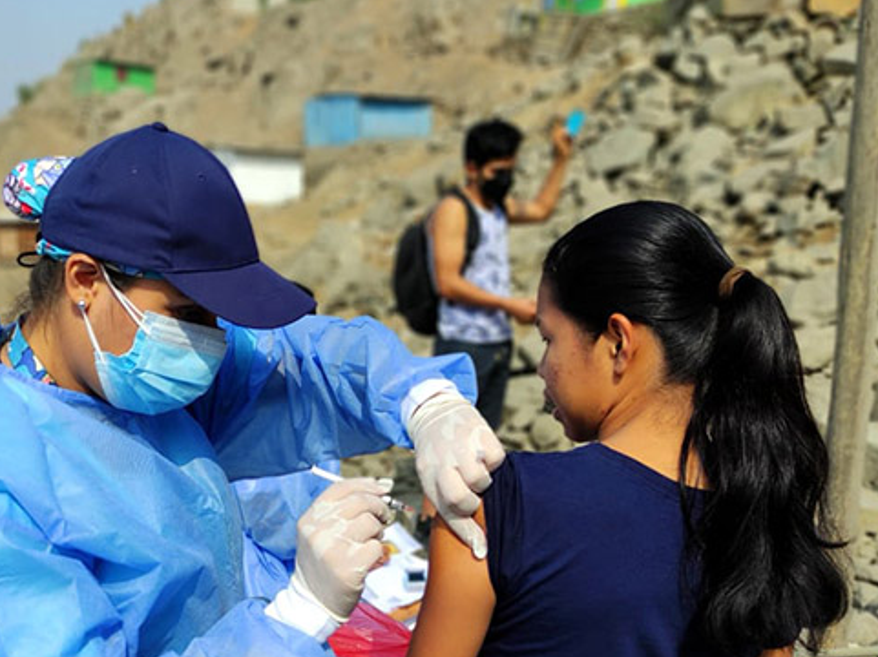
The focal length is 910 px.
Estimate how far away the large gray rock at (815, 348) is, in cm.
425.8
